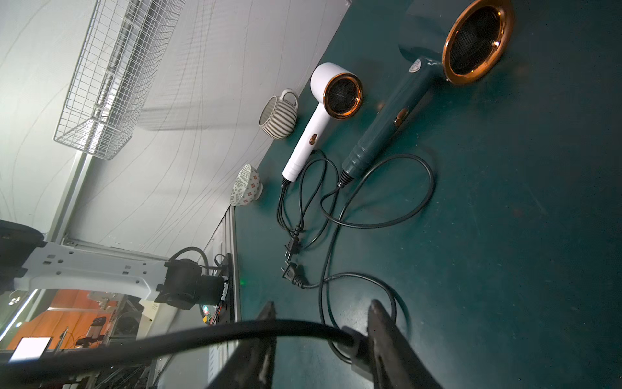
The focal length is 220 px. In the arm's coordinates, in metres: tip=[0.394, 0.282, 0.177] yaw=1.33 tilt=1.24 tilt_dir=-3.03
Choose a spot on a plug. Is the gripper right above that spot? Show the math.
Plug: at (356, 344)
Going straight down, the gripper lands at: (455, 339)
Gap right in the image ≈ 0.008 m, after correcting for the viewing angle (in raw pixels, the point is left of the landing spot)
Gap up in the image ≈ -0.009 m
Image right, in the arm's axes = (cos(yaw), sin(yaw)) = (cos(1.33), sin(1.33)) = (0.238, 0.971)
Image up, in the arm's axes = (-sin(yaw), cos(yaw)) = (-0.971, 0.238)
Move = gap right · image right + gap up · image up = 0.008 · (0.238, 0.971) + (-0.009) · (-0.971, 0.238) = (0.011, 0.006) m
Target = tip + move = (0.394, 0.282) + (0.011, 0.006) = (0.405, 0.288) m
Length of the move = √(0.011² + 0.006²) = 0.013 m
Lined up (within 0.02 m)? 0.013 < 0.02, so yes
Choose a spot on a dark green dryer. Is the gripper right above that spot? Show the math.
Dark green dryer: at (404, 111)
Going straight down, the gripper lands at: (455, 339)
Gap right in the image ≈ 0.029 m, after correcting for the viewing angle (in raw pixels, the point is left of the landing spot)
Gap up in the image ≈ 0.235 m
Image right, in the arm's axes = (cos(yaw), sin(yaw)) = (cos(1.33), sin(1.33)) = (0.238, 0.971)
Image up, in the arm's axes = (-sin(yaw), cos(yaw)) = (-0.971, 0.238)
Move = gap right · image right + gap up · image up = 0.029 · (0.238, 0.971) + 0.235 · (-0.971, 0.238) = (-0.221, 0.084) m
Target = tip + move = (0.394, 0.282) + (-0.221, 0.084) = (0.173, 0.366) m
Length of the move = √((-0.221)² + 0.084²) = 0.236 m
Lined up (within 0.02 m)? 0.236 ≥ 0.02, so no
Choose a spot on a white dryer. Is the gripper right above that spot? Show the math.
White dryer: at (322, 111)
Going straight down, the gripper lands at: (455, 339)
Gap right in the image ≈ -0.109 m
Gap up in the image ≈ 0.359 m
Image right, in the arm's axes = (cos(yaw), sin(yaw)) = (cos(1.33), sin(1.33)) = (0.238, 0.971)
Image up, in the arm's axes = (-sin(yaw), cos(yaw)) = (-0.971, 0.238)
Move = gap right · image right + gap up · image up = -0.109 · (0.238, 0.971) + 0.359 · (-0.971, 0.238) = (-0.375, -0.020) m
Target = tip + move = (0.394, 0.282) + (-0.375, -0.020) = (0.019, 0.262) m
Length of the move = √((-0.375)² + (-0.020)²) = 0.376 m
Lined up (within 0.02 m)? 0.376 ≥ 0.02, so no
